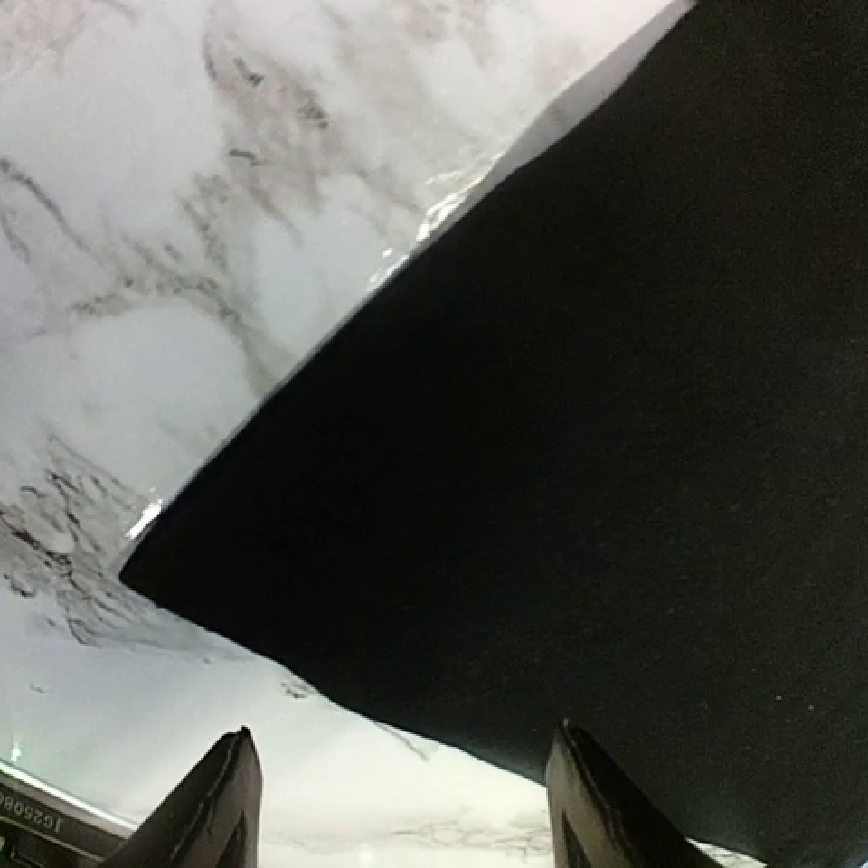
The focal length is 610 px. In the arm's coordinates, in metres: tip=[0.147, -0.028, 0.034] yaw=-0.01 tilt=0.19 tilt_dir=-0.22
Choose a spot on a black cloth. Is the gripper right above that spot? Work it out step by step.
Black cloth: pixel (617, 474)
Spot straight below the gripper: (375, 640)
Gap right in the picture ≈ 0.047 m
Gap up in the picture ≈ 0.034 m
Picture right, in the arm's axes = (cos(yaw), sin(yaw)) = (cos(-0.01), sin(-0.01)) = (1.000, -0.010)
Picture up, in the arm's axes = (-sin(yaw), cos(yaw)) = (0.010, 1.000)
Move = gap right × picture right + gap up × picture up = 0.047 × (1.000, -0.010) + 0.034 × (0.010, 1.000) = (0.047, 0.034) m
Goal = tip + move = (0.147, -0.028) + (0.047, 0.034) = (0.194, 0.006) m
Length of the move = √(0.047² + 0.034²) = 0.058 m
Lined up (within 0.02 m)? 0.058 ≥ 0.02, so no
